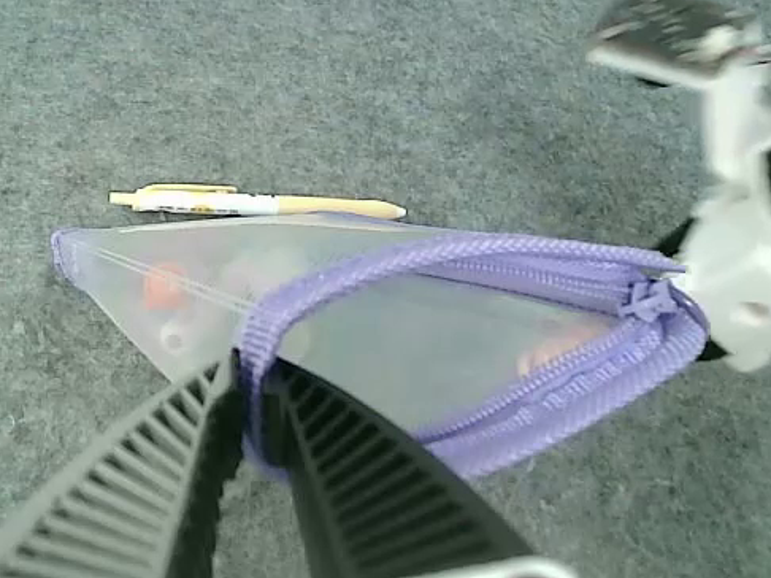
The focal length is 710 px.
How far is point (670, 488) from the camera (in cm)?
33.8
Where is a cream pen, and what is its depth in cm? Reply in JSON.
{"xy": [259, 204], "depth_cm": 33.8}
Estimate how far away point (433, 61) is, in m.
0.422
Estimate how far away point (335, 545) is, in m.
0.088
